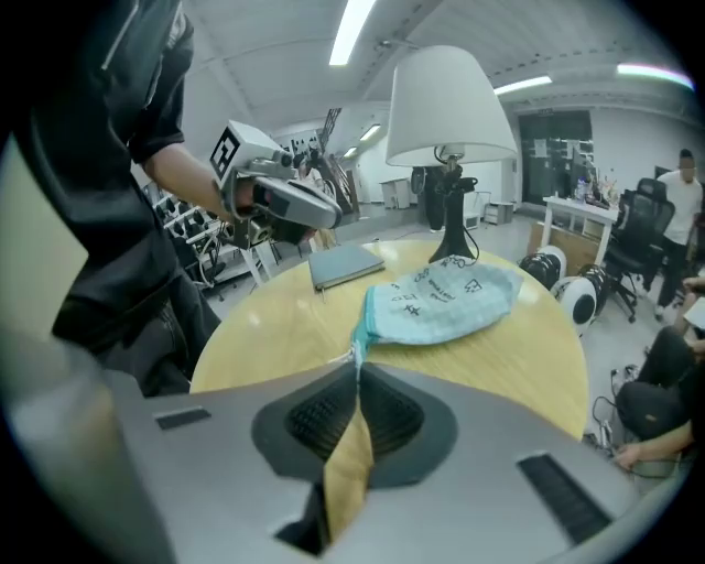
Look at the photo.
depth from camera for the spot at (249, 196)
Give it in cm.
around 17.1 centimetres

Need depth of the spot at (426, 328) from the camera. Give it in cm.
around 18.8 centimetres

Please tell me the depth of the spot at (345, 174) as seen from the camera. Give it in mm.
around 5189 millimetres

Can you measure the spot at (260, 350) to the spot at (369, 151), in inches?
around 261.9 inches

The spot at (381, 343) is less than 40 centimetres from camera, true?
yes

